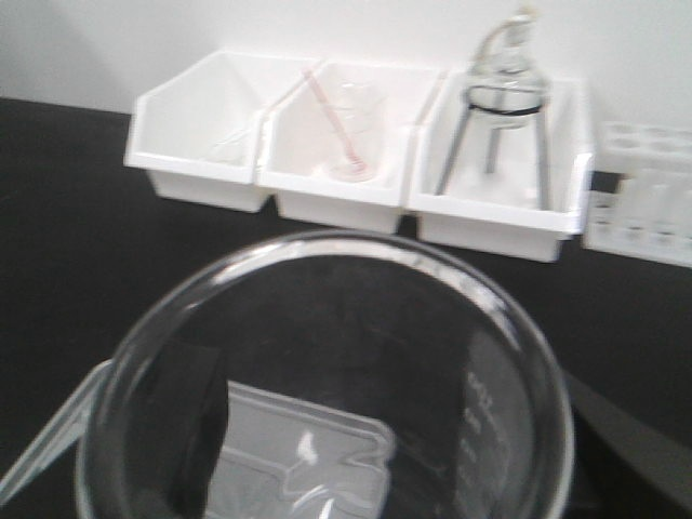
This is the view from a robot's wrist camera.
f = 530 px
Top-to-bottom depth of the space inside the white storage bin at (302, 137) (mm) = 109
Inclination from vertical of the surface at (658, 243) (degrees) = 74
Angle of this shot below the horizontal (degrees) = 39
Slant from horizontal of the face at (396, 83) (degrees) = 76
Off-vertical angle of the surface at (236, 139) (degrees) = 81
